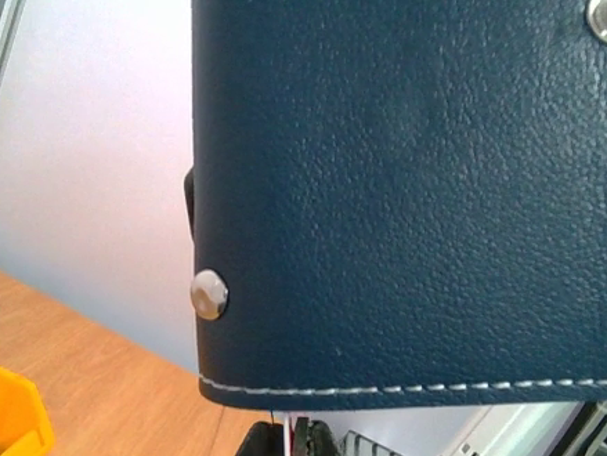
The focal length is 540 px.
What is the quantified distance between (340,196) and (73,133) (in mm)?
816

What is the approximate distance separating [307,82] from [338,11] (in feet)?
0.03

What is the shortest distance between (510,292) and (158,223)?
2.530 ft

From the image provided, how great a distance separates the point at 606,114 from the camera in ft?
0.23

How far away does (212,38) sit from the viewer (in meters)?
0.08

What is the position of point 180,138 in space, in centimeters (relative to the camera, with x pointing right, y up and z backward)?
(-17.7, 12.8, -78.1)

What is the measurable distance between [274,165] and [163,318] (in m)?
0.79

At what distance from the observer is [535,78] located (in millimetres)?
71

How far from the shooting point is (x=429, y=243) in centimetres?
7.3

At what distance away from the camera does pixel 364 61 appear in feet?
0.24

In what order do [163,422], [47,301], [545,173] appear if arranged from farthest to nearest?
1. [47,301]
2. [163,422]
3. [545,173]

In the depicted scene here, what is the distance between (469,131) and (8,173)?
893mm

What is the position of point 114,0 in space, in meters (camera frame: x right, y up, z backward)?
(-0.265, 0.317, -0.761)

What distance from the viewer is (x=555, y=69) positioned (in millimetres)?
71

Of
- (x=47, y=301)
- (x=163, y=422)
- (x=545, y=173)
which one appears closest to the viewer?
(x=545, y=173)

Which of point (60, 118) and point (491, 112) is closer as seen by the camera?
point (491, 112)

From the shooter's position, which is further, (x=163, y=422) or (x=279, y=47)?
(x=163, y=422)

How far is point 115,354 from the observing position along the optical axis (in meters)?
0.74

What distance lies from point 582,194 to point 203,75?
0.05m

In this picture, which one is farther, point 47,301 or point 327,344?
point 47,301

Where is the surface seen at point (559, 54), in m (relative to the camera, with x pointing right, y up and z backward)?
(0.033, 0.022, -0.071)

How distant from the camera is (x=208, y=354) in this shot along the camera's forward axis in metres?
0.08

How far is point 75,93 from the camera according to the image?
0.79m
